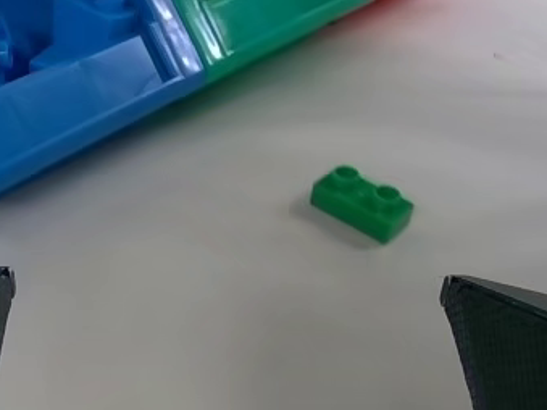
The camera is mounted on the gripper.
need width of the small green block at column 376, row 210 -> Around 0.7 inches.
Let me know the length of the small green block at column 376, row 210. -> Around 1.3 inches.
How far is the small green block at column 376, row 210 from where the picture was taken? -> Around 8.3 inches.
